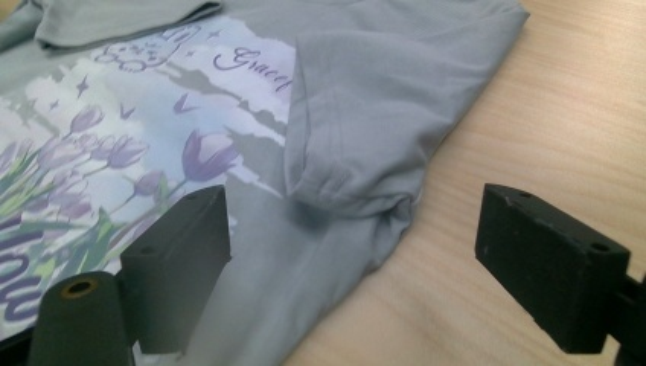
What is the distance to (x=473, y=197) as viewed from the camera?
0.164 m

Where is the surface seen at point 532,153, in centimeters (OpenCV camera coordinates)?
(11.2, -1.6, 17.6)

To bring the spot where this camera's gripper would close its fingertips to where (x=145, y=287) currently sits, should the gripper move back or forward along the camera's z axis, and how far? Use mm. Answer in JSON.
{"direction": "back", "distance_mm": 48}

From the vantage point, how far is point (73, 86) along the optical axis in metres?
0.229

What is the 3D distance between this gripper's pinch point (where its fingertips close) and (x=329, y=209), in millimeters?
32

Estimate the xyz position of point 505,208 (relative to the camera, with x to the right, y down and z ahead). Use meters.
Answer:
(0.047, 0.007, 0.086)

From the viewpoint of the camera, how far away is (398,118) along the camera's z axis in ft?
0.583

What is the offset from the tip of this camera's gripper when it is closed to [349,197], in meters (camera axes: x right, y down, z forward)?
(0.003, 0.000, 0.029)

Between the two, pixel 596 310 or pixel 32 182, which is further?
pixel 32 182

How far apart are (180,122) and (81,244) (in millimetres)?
84

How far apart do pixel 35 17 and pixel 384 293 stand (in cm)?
33.6

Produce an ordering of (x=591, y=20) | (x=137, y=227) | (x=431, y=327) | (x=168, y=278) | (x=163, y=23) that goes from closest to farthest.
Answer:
(x=168, y=278) → (x=431, y=327) → (x=137, y=227) → (x=591, y=20) → (x=163, y=23)

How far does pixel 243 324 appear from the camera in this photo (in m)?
0.132

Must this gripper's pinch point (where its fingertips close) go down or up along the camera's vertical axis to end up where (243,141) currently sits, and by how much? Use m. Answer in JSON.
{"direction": "up", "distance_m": 0.030}

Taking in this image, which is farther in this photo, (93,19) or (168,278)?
(93,19)

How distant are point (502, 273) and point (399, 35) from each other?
0.621ft

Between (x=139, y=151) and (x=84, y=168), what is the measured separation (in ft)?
0.104

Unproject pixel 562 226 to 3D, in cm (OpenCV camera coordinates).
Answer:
(5.2, 1.0, 7.2)

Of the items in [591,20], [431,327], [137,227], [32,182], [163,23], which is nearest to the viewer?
[431,327]

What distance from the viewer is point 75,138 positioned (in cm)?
20.5

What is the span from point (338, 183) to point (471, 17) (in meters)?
0.190

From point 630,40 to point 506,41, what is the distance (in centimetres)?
8.6

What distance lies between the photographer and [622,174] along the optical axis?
165mm

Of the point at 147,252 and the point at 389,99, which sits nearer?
the point at 147,252

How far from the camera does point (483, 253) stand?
96 millimetres

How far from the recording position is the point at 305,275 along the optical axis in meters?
0.136

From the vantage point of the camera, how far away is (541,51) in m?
0.219
